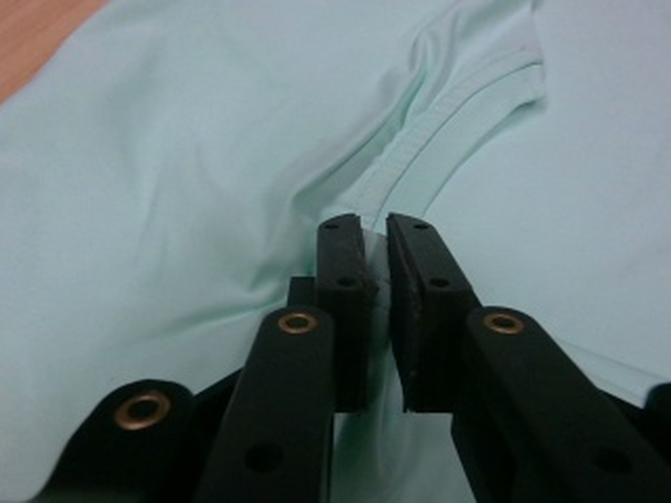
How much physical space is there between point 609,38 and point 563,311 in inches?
5.04

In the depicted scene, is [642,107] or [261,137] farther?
[642,107]

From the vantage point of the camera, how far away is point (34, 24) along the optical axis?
0.537 feet

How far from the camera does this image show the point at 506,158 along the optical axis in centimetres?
11.3

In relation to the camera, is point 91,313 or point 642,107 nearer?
point 91,313

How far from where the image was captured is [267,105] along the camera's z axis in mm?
121

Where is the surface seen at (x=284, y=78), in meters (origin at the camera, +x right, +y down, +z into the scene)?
(-0.014, -0.049, 0.127)

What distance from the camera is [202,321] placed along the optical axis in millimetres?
90

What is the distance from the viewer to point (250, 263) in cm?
9.5

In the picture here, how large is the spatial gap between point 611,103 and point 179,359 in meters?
0.132

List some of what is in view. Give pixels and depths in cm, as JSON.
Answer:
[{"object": "collar", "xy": [447, 116], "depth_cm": 11.8}]

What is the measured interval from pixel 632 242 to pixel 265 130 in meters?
0.090

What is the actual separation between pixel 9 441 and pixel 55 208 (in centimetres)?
4.8

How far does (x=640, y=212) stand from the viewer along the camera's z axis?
0.345ft

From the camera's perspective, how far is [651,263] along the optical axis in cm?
10.1

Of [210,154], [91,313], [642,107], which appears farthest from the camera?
[642,107]

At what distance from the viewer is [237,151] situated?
110mm

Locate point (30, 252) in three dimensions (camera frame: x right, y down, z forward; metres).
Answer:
(-0.065, 0.000, 0.096)
